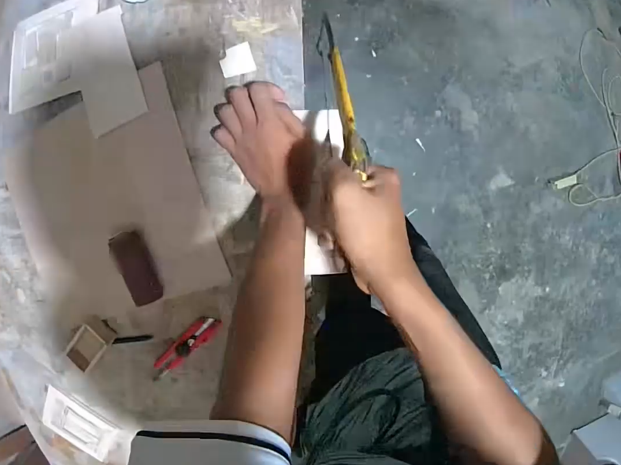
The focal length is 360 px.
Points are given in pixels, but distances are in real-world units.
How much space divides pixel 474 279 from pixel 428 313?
1.29m

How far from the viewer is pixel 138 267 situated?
440 mm

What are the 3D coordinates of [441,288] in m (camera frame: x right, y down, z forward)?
(0.259, 0.111, 0.667)

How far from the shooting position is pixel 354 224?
0.876 ft

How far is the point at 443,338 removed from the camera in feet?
0.80

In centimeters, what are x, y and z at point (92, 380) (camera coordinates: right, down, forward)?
(-38.6, 25.4, 49.8)

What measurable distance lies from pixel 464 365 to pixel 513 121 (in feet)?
4.38

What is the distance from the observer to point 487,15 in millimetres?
1136

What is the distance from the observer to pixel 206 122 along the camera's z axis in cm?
42.1

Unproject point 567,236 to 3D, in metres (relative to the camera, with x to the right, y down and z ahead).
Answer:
(1.204, 0.008, 1.353)

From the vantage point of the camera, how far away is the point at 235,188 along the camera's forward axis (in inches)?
17.50

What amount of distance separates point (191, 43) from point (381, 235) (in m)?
0.35

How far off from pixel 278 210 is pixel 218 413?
0.22 meters

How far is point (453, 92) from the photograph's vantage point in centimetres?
120.1

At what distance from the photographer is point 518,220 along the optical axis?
4.382ft

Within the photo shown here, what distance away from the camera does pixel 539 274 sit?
1.38 m

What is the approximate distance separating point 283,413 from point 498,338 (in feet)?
5.10

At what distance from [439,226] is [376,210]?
3.753 ft
